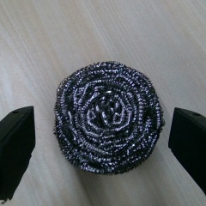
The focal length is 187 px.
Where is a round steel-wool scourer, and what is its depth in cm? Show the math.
Location: (108, 117)
Edge pixels: (109, 62), (109, 173)
Size in pixels = 173 - 62 = 111 px
Physical size ≈ 5.8 cm
Distance = focal length * physical size / size in pixels = 187 * 5.8 / 111 = 9.8 cm
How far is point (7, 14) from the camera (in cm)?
14.5
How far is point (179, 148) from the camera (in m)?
0.089
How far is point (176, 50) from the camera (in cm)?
13.1
